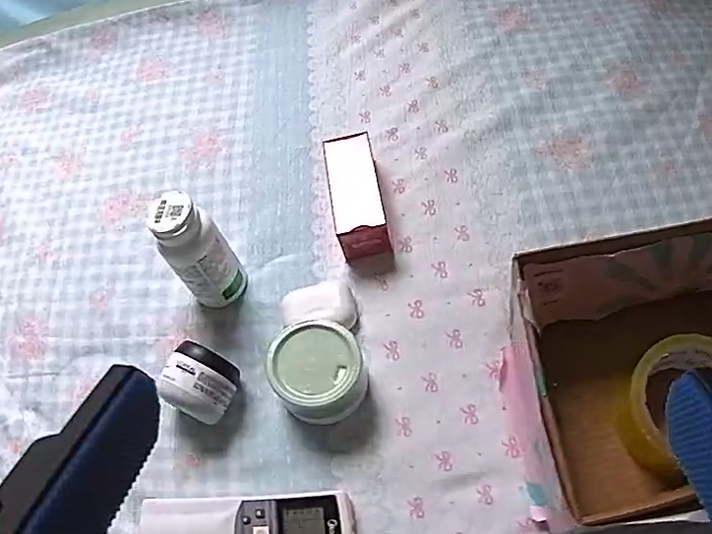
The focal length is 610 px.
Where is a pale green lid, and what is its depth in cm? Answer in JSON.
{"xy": [317, 374], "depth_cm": 40.6}
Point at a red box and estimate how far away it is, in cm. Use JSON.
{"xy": [349, 161], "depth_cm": 52.8}
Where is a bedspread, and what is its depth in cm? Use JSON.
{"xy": [541, 99], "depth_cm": 58.5}
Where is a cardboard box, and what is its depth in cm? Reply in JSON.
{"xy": [590, 308], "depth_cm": 42.3}
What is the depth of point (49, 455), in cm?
7.7
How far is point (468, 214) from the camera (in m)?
0.514
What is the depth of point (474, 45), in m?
0.641
